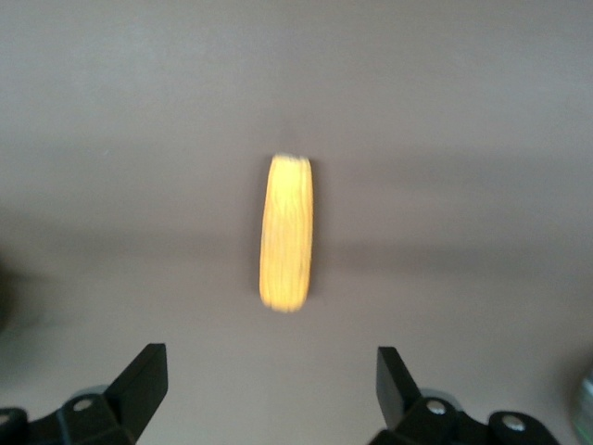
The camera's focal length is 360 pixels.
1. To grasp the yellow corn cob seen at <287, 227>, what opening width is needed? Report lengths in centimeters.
roughly 4.7 centimeters
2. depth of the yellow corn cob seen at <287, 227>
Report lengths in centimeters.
roughly 33.2 centimeters
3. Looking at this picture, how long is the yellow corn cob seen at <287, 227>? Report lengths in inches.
roughly 6.1 inches
